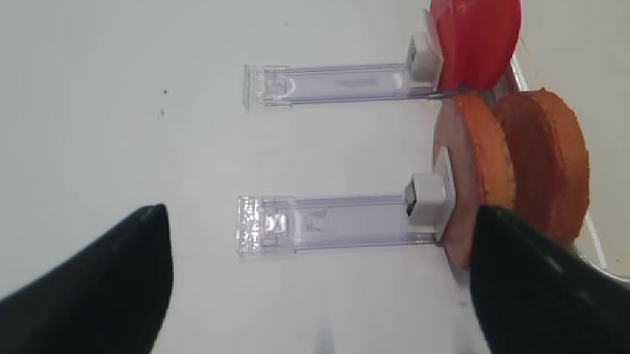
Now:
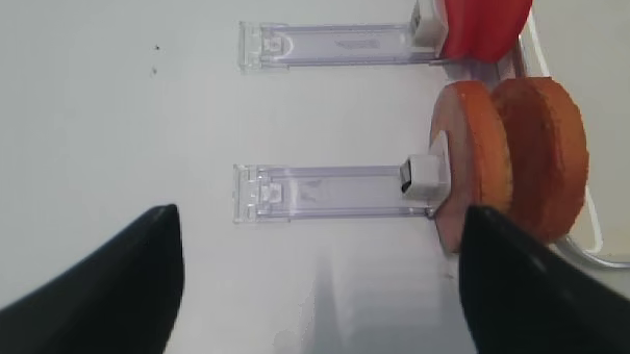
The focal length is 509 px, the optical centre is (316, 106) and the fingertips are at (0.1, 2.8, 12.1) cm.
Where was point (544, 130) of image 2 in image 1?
[541, 132]
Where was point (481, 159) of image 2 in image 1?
[482, 159]
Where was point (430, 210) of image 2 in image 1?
[438, 235]
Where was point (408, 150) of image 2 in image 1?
[411, 173]
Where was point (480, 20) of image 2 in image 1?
[472, 46]
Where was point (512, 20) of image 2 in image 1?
[503, 45]
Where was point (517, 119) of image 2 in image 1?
[515, 131]
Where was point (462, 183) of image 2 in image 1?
[466, 194]
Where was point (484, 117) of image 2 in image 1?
[482, 120]
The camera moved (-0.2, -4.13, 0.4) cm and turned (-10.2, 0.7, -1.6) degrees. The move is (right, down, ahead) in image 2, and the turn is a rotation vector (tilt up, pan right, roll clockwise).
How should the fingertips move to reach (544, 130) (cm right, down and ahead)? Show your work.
Same point in image 1: (541, 132)
Lens distortion: small
With the camera's turn undone = (541, 132) rotated by (10.2, -0.7, 1.6) degrees = (535, 47)
Disparity in y = 47 − 130 = -83 px
Pixels from centre = 47 − 106 = -59 px
Depth = (focal length × move down − pixels from centre × move ahead) / disparity = (509 × (-4.13) − (-59) × 0.4) / (-83) = (-2102.17 − (-23.6)) / (-83) = -2078.57 / (-83) = 25.0 cm
Right of the camera ≈ 11.1 cm
Down from the camera ≈ 1.1 cm
From the fingertips = (right, down, depth) − fingertips = (11.1, 1.1, 25.0) − (0.1, 2.8, 12.1) = (11.0, -1.7, 12.9) cm
Between the fingers? no
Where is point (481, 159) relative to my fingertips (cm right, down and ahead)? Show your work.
Same point in image 1: (482, 159)
Lens distortion: small
With the camera's turn undone = (482, 159) rotated by (10.2, -0.7, 1.6) degrees = (474, 73)
Disparity in y = 73 − 159 = -86 px
Pixels from centre = 73 − 106 = -33 px
Depth = (focal length × move down − pixels from centre × move ahead) / disparity = (509 × (-4.13) − (-33) × 0.4) / (-86) = (-2102.17 − (-13.2)) / (-86) = -2088.97 / (-86) = 24.3 cm
Right of the camera = (x − centre x) × depth / focal length = (481 − 316) × 24.3 / 509 = 7.9 cm
Down from the camera = (y − centre y) × depth / focal length = (159 − 106) × 24.3 / 509 = 2.5 cm
From the fingertips = (right, down, depth) − fingertips = (7.9, 2.5, 24.3) − (0.1, 2.8, 12.1) = (7.8, -0.3, 12.2) cm
Between the fingers? no
